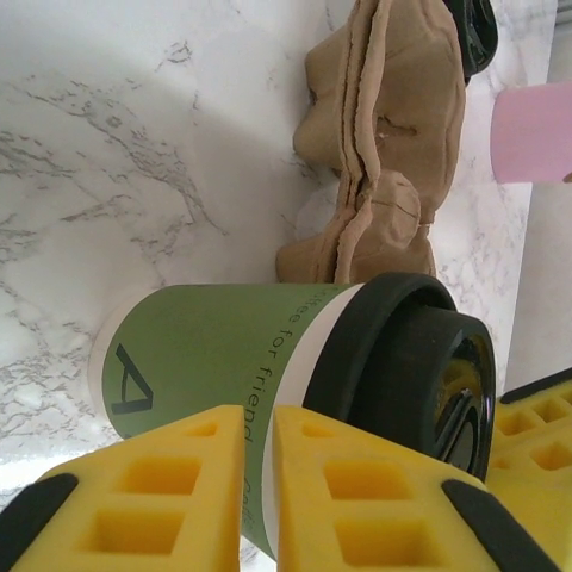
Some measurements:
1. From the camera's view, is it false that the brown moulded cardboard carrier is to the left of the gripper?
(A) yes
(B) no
(A)
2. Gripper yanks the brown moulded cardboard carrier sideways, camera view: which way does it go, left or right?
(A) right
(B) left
(B)
